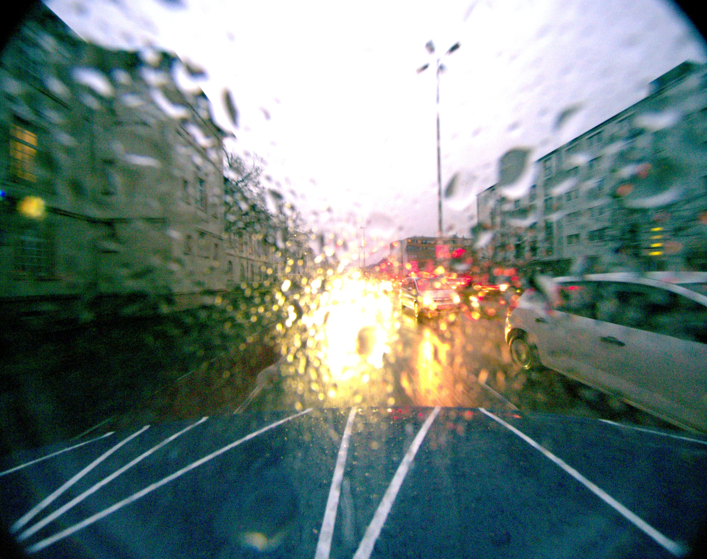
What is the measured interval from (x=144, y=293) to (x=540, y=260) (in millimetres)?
44867

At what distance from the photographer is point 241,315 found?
13.8 m

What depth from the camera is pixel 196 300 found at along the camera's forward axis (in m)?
14.7

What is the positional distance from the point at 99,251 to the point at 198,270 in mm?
4285

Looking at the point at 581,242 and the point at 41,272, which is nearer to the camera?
the point at 41,272

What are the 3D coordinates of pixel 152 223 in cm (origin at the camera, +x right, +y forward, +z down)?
(-1021, 1253, -294)

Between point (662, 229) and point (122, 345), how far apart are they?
101ft

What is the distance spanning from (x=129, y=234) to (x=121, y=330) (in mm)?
6235

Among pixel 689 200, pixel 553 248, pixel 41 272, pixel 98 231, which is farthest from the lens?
pixel 553 248

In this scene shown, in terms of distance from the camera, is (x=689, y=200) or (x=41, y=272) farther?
(x=689, y=200)

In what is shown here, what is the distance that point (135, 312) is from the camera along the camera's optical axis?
12506 mm

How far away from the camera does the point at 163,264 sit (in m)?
12.6

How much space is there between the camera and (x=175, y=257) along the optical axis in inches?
511

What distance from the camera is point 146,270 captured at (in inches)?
494

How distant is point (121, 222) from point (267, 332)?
1067 centimetres

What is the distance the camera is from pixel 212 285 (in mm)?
16484

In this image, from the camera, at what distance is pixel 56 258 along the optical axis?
10.8 meters

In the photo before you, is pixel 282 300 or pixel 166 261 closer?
pixel 166 261

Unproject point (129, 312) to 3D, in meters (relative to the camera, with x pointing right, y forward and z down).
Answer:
(-11.35, 12.51, 1.51)

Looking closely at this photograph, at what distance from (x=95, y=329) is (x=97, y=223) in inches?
269

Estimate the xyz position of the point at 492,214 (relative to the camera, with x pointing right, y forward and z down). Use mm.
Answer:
(25872, 46576, -12603)

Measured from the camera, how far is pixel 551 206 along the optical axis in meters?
34.4

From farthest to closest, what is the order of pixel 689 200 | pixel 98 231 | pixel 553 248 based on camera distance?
pixel 553 248 > pixel 689 200 > pixel 98 231
